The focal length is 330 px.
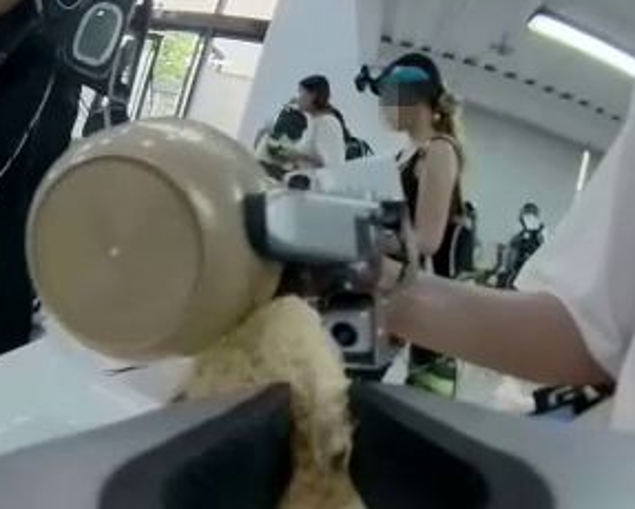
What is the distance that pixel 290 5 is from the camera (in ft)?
10.68

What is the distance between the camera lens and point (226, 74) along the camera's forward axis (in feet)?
12.46

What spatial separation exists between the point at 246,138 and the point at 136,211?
3742mm

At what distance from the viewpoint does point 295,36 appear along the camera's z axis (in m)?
3.30

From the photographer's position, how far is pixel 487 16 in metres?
2.30

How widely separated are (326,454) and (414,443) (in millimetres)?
34

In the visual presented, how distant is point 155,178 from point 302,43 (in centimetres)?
397.3

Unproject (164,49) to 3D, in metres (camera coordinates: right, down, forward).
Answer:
(-2.127, -2.839, 3.876)

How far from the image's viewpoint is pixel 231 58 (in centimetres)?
376.2

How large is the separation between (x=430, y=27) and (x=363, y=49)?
706 millimetres

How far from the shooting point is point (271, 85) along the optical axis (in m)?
3.42

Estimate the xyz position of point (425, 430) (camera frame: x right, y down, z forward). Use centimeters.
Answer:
(2.8, 4.5, 7.9)

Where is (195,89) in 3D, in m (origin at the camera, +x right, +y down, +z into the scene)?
(-1.593, -2.153, 3.888)

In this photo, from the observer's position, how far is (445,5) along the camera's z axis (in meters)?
2.35

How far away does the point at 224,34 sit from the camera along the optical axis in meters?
3.69

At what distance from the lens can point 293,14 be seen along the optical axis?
326.7 centimetres
